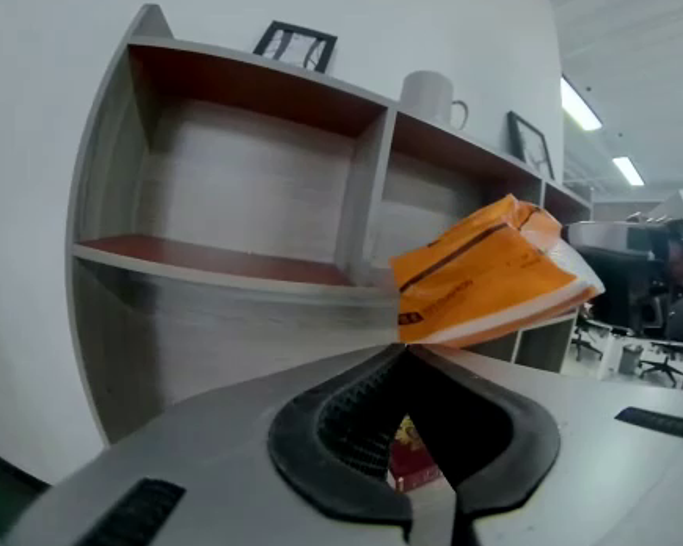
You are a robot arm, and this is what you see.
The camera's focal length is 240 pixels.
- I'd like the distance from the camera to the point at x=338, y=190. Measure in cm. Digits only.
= 35
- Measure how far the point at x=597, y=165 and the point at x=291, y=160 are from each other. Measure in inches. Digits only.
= 186
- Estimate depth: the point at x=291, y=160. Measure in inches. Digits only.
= 13
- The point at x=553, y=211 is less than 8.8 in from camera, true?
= no
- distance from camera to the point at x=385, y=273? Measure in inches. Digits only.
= 14
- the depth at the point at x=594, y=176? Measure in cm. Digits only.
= 245
